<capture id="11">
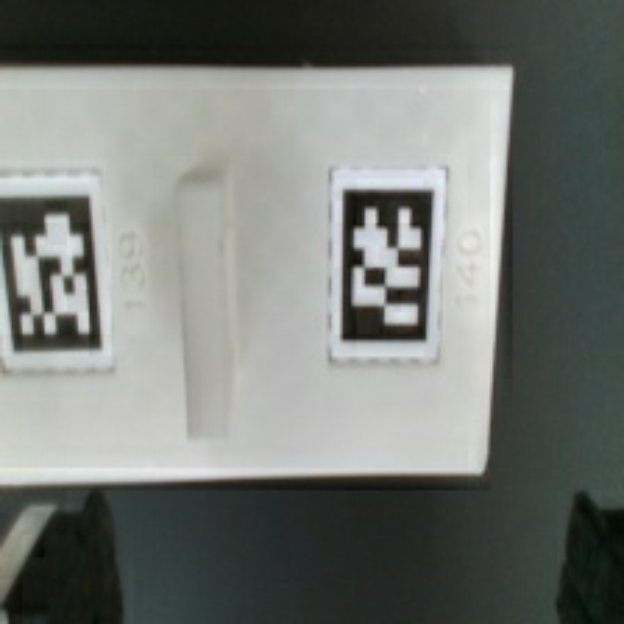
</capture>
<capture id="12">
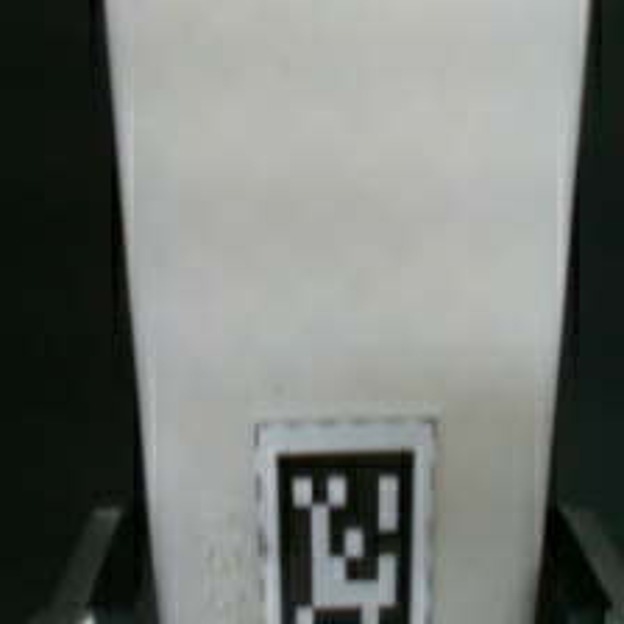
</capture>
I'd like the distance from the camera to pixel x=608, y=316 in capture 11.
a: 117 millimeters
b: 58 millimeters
a
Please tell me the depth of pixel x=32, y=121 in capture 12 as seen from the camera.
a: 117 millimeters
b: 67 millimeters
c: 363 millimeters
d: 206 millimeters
d
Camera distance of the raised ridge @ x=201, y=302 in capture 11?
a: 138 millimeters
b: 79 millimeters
b
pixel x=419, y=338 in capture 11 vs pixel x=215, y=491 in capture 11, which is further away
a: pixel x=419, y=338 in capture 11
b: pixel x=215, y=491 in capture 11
b
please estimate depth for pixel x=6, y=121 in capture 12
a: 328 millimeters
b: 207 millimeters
b
